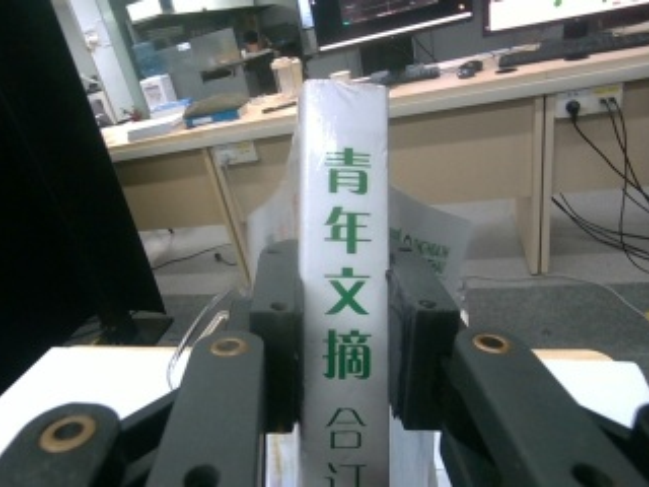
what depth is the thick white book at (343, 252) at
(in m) Approximately 0.090 m.
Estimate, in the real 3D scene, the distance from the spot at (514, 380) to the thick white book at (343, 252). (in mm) Roughly 39 mm in a straight line.
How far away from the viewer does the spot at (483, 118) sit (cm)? 143.9 cm from the camera.
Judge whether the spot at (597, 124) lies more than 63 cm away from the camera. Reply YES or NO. YES
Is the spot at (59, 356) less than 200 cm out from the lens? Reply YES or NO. YES
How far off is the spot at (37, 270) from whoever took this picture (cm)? 151.7 cm.
